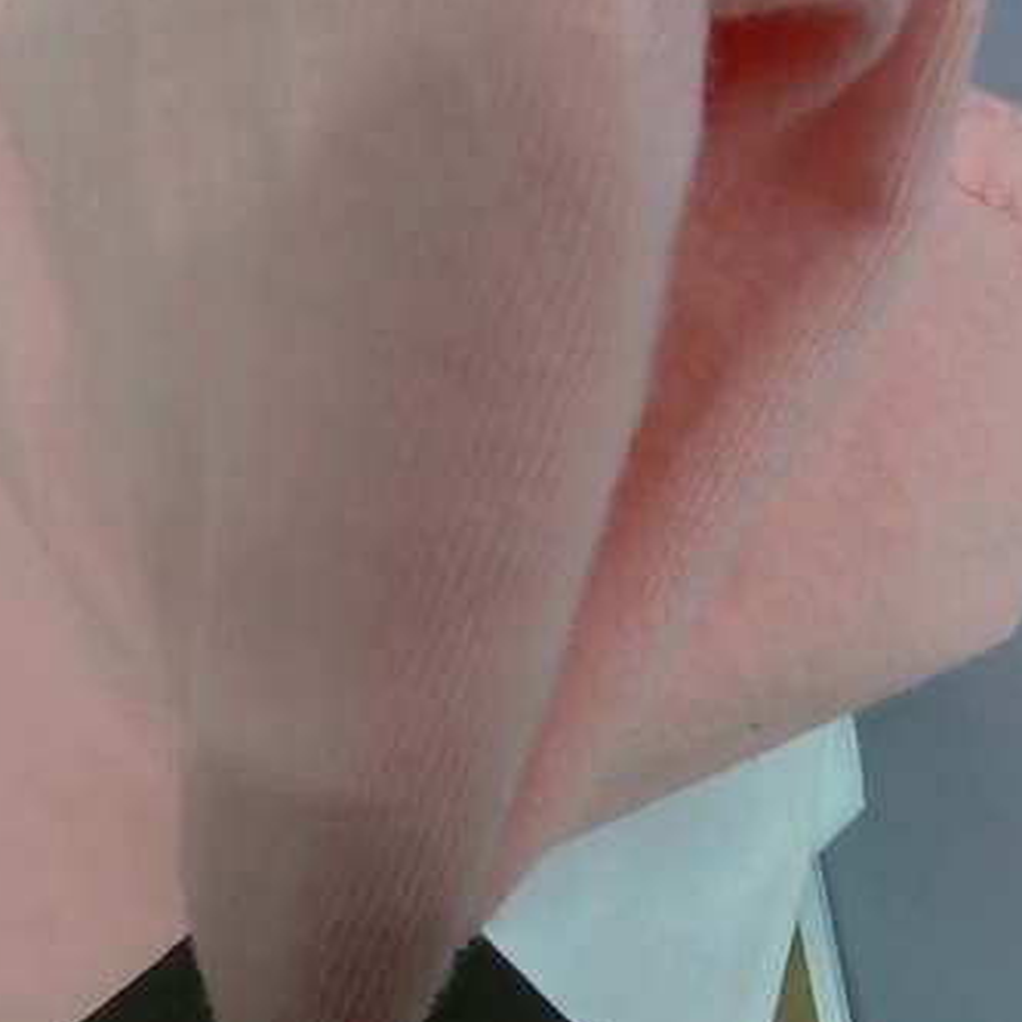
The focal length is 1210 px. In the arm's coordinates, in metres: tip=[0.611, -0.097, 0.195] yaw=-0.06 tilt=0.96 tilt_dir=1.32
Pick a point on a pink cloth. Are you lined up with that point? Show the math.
Pink cloth: at (460, 383)
Going straight down, the gripper lands at: (207, 797)
Error right in the picture ≈ -0.010 m, after correcting for the viewing angle (in raw pixels, the point is right of the landing spot)
Error up in the picture ≈ 0.032 m
Picture right, in the arm's axes = (cos(yaw), sin(yaw)) = (cos(-0.06), sin(-0.06)) = (0.998, -0.060)
Picture up, in the arm's axes = (-sin(yaw), cos(yaw)) = (0.060, 0.998)
Move = error right * picture right + error up * picture up = -0.010 * (0.998, -0.060) + 0.032 * (0.060, 0.998) = (-0.008, 0.033) m
Target = tip + move = (0.611, -0.097) + (-0.008, 0.033) = (0.603, -0.064) m
Length of the move = sqrt((-0.008)^2 + 0.033^2) = 0.034 m
Lined up (within 0.02 m)? 0.034 >= 0.02, so no
